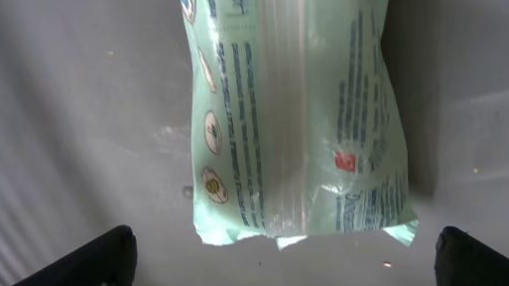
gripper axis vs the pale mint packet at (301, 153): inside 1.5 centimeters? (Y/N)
N.
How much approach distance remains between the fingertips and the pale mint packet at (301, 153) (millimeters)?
10 millimeters.
